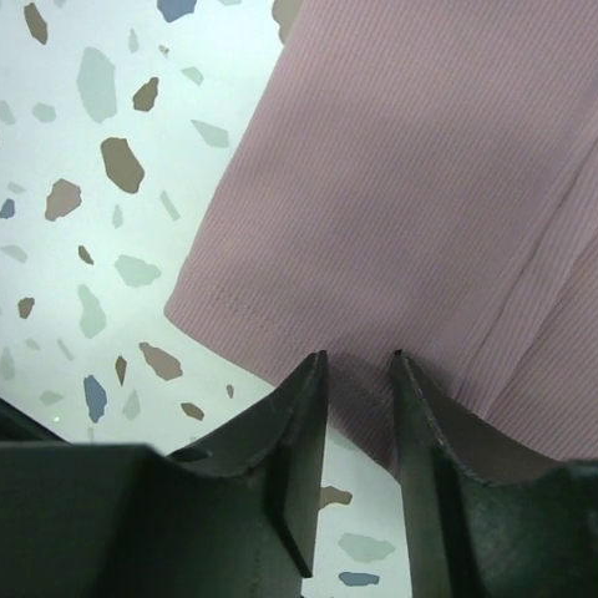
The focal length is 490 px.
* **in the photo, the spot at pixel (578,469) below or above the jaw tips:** below
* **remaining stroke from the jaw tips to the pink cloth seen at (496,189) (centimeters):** 3
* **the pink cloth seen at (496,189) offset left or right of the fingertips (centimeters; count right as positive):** 4
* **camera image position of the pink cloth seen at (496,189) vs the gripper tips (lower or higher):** higher
